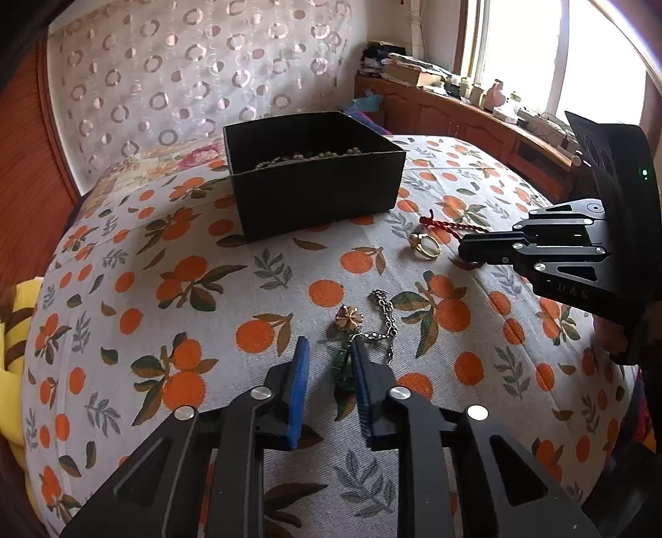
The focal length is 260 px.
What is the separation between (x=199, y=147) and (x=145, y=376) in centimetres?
121.6

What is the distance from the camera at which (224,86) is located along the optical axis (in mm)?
1357

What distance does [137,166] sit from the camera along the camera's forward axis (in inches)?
33.09

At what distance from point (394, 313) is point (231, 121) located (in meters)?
2.095

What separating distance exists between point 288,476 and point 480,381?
0.372 ft

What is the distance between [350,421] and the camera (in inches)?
4.26

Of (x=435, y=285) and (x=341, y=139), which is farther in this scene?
(x=341, y=139)

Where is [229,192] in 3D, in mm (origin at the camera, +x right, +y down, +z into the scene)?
(-99, -87, 225)

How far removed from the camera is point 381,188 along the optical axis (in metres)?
0.186

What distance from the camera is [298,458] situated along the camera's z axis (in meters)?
0.095

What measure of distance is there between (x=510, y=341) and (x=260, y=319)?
161 mm

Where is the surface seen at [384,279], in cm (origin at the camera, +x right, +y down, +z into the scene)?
(3.5, -0.1, 16.3)

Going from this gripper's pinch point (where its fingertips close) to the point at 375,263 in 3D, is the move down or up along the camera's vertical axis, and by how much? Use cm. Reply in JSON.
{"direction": "up", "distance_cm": 4.7}

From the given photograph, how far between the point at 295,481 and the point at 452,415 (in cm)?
7.5

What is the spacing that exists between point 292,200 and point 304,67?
2084 mm

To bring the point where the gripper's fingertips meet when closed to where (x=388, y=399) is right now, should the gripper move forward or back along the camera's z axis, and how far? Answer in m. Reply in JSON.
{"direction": "back", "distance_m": 0.057}

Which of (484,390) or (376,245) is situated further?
(376,245)

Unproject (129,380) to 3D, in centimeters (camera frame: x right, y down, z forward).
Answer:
(-12.0, 5.9, 10.8)

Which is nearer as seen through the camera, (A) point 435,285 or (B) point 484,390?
(B) point 484,390

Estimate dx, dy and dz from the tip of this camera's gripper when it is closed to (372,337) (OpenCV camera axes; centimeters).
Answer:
(2.3, -0.4, 0.5)

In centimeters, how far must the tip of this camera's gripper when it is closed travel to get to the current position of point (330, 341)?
0.5

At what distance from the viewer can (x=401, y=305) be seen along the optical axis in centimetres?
15.1

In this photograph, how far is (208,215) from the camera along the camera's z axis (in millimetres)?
202

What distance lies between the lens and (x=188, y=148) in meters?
0.982

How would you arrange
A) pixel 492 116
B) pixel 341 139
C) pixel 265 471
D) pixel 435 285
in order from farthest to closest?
pixel 492 116
pixel 341 139
pixel 435 285
pixel 265 471

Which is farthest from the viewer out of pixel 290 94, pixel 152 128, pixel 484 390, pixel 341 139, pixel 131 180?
pixel 290 94

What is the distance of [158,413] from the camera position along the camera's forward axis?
0.327ft
